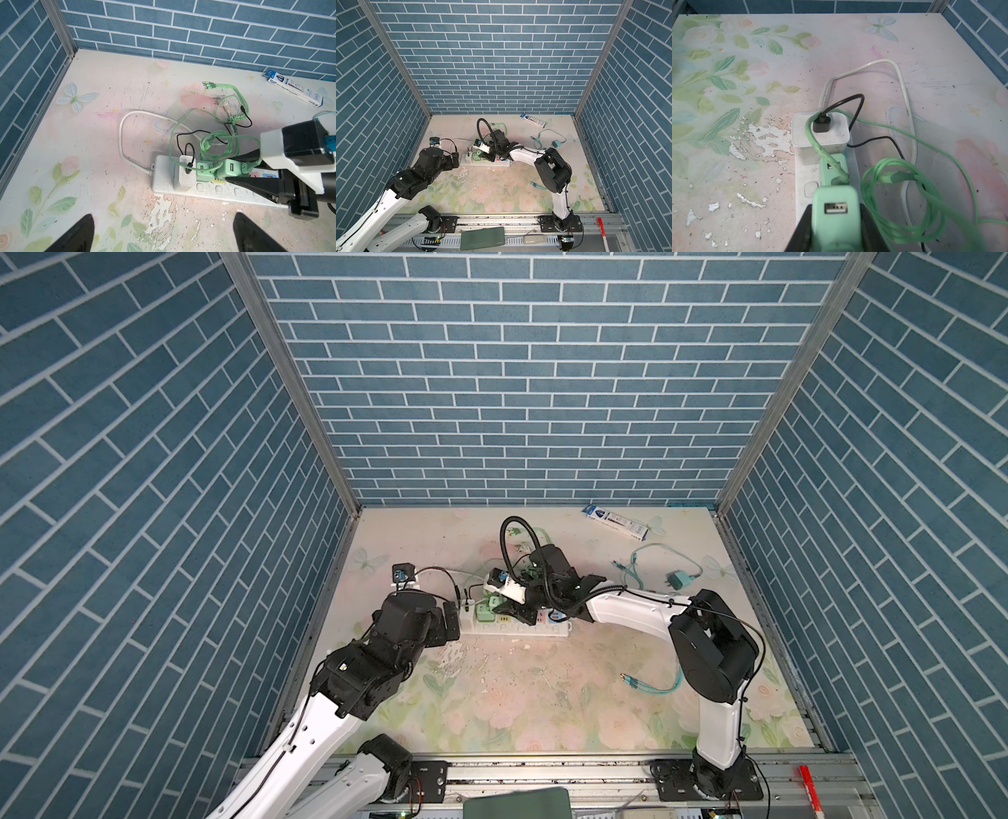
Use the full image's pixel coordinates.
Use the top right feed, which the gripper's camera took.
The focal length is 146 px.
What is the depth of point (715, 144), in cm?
21.2
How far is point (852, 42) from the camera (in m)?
0.347
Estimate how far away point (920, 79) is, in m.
0.312
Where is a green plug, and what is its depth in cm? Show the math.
Pixel: (835, 208)
Edges: (811, 218), (860, 218)
Size in pixels = 860 - 811 = 49 px
Actual size ~ 2.5 cm
Depth = focal length * actual size / size in pixels = 146 * 2.5 / 49 = 7.4 cm
